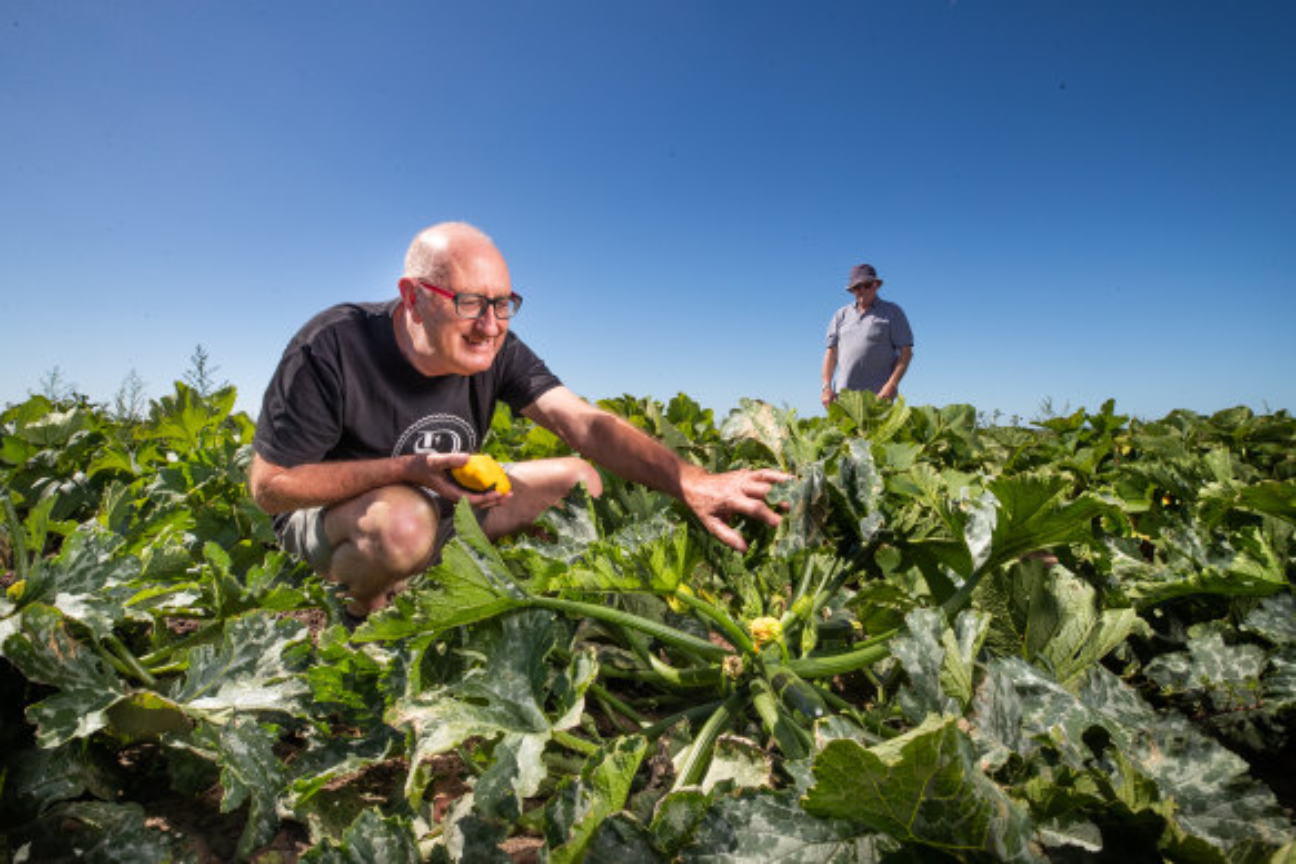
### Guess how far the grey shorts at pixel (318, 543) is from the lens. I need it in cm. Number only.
141.6

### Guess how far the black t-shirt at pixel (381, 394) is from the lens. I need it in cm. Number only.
143.3

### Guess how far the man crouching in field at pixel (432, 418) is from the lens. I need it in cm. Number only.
149.8

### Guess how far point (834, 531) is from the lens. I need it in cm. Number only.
93.0

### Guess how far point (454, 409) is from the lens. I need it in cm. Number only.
153.6

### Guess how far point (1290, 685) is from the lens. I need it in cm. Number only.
81.4

